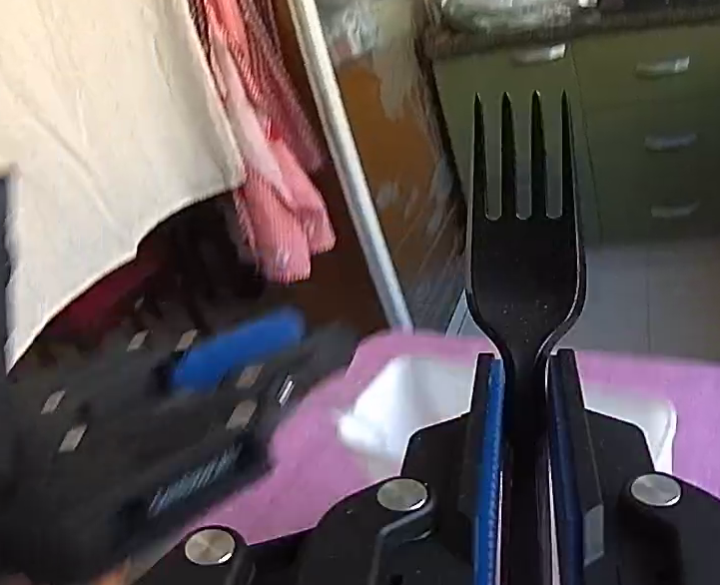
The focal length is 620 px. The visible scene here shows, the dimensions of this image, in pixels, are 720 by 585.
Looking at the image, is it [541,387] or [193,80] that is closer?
[541,387]

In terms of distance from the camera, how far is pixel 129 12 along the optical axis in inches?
44.41

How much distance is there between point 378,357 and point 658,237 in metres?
1.435

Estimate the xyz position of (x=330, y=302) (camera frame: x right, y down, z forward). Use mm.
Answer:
(-75, 26, 1528)

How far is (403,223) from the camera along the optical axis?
154.0 cm

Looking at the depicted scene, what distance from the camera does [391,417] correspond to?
0.971 feet

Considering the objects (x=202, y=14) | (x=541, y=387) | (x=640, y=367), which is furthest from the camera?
(x=202, y=14)

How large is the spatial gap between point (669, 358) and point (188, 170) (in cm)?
125.2

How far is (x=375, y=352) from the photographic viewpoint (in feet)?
1.986

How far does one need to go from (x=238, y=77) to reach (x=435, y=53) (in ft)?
2.262

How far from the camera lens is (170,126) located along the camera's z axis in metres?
1.247

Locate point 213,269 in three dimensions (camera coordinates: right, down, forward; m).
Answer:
(-0.619, -0.087, 2.533)

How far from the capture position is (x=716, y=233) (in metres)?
1.623

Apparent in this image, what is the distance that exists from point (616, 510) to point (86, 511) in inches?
4.77

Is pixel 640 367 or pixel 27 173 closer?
pixel 640 367

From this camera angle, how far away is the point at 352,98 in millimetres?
1314

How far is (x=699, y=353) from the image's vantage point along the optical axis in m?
1.395

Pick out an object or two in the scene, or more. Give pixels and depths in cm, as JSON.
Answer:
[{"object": "holder", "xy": [391, 408], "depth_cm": 30.2}, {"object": "black plastic fork", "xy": [526, 249], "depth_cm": 13.4}]
